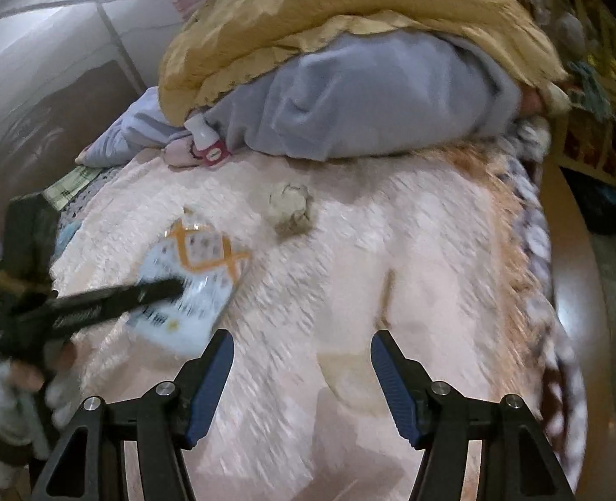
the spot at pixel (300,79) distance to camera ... 9 inches
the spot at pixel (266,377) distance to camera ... 7 inches
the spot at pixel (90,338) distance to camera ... 10 inches
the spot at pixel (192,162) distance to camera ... 19 inches
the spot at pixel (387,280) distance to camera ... 7 inches
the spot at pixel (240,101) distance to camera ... 13 inches
